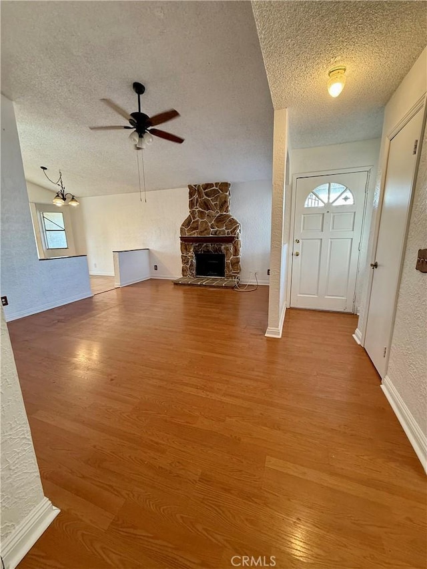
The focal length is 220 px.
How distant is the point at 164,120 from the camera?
2.50 meters

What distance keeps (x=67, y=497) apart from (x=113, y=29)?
3608 mm

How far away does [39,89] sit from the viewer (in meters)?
2.88

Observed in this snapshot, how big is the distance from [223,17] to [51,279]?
416 centimetres

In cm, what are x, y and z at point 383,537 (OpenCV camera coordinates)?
(69, 102, 88)

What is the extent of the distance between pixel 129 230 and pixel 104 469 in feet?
20.9

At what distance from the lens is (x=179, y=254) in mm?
6160

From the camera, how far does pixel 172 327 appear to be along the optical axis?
2.94 metres

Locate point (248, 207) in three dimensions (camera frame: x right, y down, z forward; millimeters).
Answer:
(851, -1865, 5324)

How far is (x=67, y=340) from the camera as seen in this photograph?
2.63 meters

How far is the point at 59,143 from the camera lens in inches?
165

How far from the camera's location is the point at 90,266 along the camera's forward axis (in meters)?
7.46

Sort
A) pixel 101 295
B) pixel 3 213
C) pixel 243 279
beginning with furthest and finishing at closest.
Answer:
pixel 243 279
pixel 101 295
pixel 3 213

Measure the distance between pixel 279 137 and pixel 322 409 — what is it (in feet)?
8.11

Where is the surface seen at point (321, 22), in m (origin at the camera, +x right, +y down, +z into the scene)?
(0.64, -1.56, 1.30)

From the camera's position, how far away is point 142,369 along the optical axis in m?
2.03

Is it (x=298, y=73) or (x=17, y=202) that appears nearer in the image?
(x=298, y=73)

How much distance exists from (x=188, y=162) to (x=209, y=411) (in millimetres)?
4563

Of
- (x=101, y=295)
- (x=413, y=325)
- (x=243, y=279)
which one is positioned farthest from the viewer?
(x=243, y=279)

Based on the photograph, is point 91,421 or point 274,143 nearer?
point 91,421

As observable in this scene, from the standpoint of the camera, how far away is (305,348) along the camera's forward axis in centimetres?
235

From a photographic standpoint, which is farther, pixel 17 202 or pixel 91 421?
pixel 17 202

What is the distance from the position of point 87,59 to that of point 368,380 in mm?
4279
